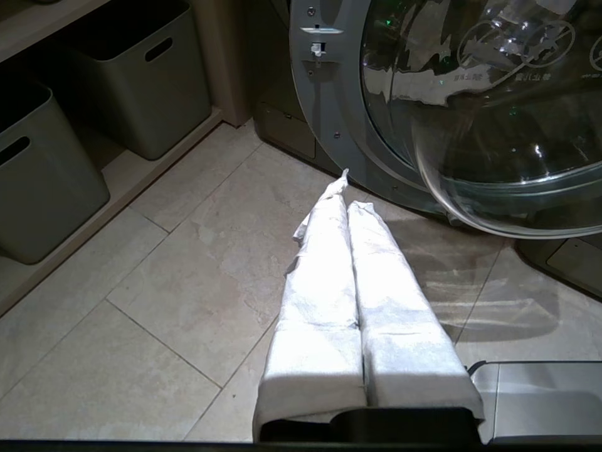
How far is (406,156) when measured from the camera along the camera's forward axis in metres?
0.551

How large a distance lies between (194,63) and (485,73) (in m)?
0.756

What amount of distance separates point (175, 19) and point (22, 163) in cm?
43.2

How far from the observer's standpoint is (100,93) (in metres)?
0.941

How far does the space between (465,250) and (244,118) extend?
0.699 meters

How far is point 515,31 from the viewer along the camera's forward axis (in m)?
0.434

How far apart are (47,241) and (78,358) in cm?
27.3

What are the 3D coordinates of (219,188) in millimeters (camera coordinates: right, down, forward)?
(-216, -99, 1097)

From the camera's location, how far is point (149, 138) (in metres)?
1.031

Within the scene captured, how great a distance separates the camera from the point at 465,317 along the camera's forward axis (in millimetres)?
881

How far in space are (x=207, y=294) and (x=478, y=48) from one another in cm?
72.0

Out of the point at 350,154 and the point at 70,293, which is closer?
the point at 350,154

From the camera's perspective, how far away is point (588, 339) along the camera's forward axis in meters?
0.847

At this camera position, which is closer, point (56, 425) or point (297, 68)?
point (297, 68)

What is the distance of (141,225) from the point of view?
1.041 m

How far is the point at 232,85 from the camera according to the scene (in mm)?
1076

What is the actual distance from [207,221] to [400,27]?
731mm

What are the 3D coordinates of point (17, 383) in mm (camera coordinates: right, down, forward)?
(-588, 326, 851)

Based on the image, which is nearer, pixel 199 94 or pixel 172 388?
pixel 172 388

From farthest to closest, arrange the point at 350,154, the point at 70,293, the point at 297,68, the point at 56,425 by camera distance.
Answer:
the point at 70,293 > the point at 56,425 > the point at 350,154 > the point at 297,68

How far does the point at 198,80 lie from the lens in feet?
3.462

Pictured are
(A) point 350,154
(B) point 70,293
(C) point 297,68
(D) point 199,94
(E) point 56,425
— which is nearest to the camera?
(C) point 297,68

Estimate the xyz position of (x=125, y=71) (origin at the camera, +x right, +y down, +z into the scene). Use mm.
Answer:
(-366, -321, 864)
